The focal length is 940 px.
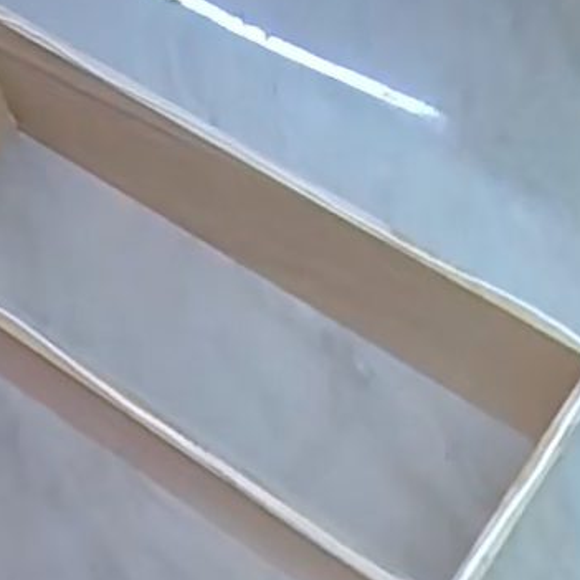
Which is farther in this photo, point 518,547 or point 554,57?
point 554,57

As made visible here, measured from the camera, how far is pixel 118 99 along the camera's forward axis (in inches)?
17.27

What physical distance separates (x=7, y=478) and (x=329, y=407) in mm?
155

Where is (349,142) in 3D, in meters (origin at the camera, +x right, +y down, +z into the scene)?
(0.033, -0.078, 0.532)

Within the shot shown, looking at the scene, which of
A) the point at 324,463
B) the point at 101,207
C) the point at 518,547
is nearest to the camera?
the point at 518,547

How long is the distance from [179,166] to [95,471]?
14.7 cm

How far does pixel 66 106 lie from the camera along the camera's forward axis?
1.561ft

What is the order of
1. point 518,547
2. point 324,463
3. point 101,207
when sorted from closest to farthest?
point 518,547 < point 324,463 < point 101,207

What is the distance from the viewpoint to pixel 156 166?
468 mm

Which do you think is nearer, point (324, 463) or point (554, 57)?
point (324, 463)

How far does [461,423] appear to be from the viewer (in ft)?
1.407

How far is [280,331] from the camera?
0.465m

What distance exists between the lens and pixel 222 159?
0.417 m

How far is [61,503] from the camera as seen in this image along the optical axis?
42.6 cm

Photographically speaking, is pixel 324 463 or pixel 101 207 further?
pixel 101 207

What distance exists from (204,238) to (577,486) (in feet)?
0.721

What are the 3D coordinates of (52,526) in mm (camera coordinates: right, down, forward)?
(-108, 108, 421)

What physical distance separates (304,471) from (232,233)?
0.396 ft

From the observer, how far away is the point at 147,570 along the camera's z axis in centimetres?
40.5

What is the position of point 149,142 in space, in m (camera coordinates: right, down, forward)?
(-0.064, -0.066, 0.450)

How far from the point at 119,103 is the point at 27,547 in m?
0.204

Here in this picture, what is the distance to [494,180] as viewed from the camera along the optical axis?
0.511 meters

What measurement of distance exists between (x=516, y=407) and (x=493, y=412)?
0.50 inches
